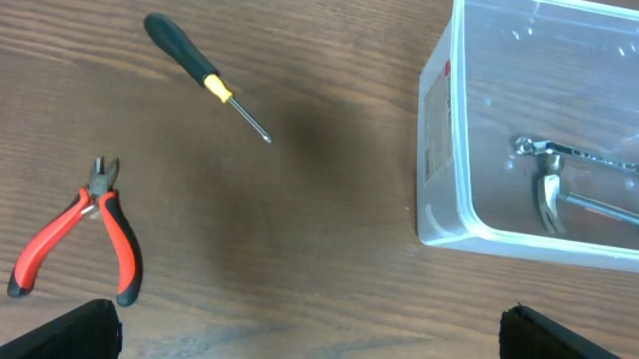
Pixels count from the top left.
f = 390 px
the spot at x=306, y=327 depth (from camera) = 11 inches
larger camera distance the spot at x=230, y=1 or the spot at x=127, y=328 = the spot at x=230, y=1
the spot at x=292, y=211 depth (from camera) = 12 inches
